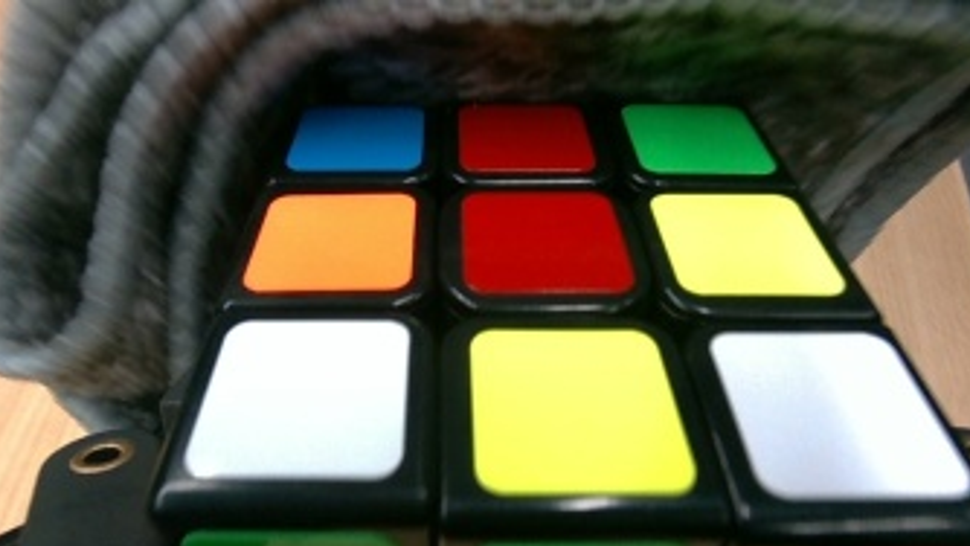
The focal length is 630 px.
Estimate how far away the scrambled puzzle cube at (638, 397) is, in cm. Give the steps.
Physical span ~ 7.4 cm
Opposite edges: (187, 397), (927, 397)
Apparent span = 927 - 187 = 740 px
Depth = focal length * physical span / apparent span = 630 * 7.4 / 740 = 6.3 cm
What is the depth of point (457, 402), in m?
0.062
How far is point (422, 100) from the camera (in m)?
0.094
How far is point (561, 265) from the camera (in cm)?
7.3
